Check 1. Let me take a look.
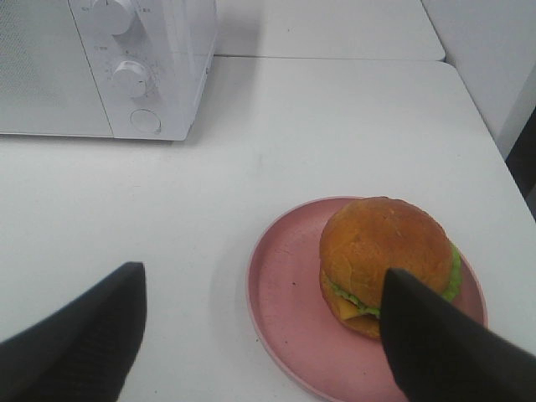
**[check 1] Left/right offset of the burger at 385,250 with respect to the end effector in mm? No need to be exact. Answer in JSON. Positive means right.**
{"right_mm": 87}

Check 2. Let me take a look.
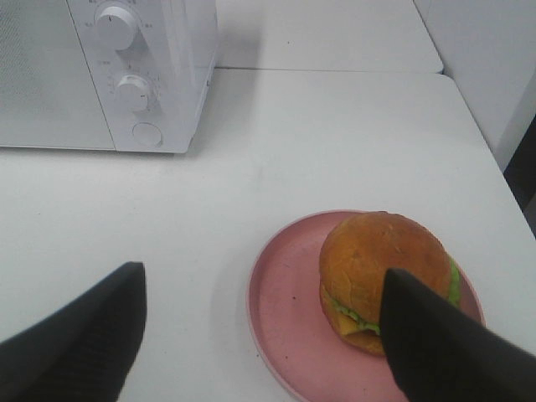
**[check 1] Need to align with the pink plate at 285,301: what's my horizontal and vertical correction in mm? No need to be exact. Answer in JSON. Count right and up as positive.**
{"right_mm": 19, "up_mm": -162}

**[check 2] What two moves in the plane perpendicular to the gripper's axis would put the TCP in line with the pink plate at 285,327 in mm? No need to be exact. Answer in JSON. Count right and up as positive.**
{"right_mm": 19, "up_mm": -181}

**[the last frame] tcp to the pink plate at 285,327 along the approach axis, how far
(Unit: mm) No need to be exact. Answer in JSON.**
{"answer_mm": 205}

